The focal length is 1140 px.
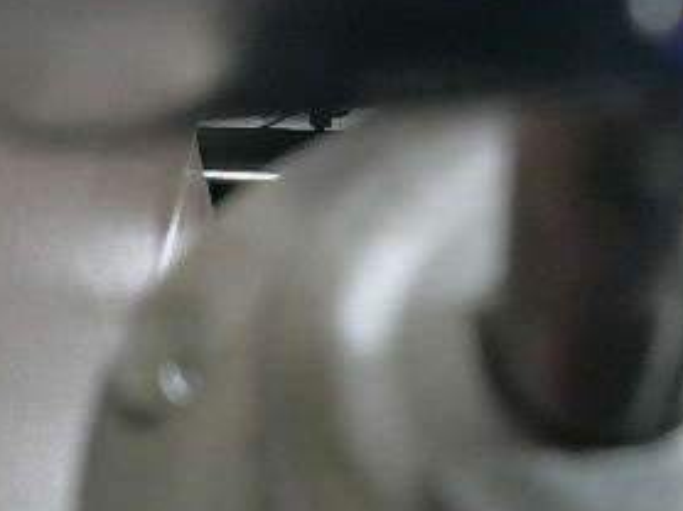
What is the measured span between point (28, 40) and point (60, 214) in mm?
501

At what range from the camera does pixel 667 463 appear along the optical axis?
0.15 m

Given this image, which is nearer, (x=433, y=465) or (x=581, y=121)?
(x=581, y=121)

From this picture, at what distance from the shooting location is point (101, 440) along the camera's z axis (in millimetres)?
168

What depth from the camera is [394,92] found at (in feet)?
0.36

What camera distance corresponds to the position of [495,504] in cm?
14.4

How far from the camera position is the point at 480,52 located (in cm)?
10.6

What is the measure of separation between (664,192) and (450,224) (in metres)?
0.05

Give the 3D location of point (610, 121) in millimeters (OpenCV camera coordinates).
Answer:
(30, -15, 126)

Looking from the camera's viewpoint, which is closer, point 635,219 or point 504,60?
point 504,60

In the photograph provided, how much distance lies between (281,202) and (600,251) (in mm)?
66

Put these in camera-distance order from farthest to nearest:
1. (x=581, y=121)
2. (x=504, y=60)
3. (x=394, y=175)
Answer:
1. (x=394, y=175)
2. (x=581, y=121)
3. (x=504, y=60)

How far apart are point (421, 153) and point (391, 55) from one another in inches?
3.07

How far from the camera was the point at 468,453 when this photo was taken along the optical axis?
15.0 cm

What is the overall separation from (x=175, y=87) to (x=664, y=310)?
0.07m

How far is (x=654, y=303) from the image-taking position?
0.452ft

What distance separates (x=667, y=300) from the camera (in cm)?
13.8

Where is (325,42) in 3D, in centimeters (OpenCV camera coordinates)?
(-0.1, -2.0, 10.7)

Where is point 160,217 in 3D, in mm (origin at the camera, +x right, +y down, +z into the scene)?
(-133, -28, 843)

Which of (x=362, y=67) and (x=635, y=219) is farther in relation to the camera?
(x=635, y=219)

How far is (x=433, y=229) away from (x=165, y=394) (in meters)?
0.05

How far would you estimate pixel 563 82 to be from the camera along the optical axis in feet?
0.35

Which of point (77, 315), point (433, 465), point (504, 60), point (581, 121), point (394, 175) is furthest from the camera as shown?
point (77, 315)
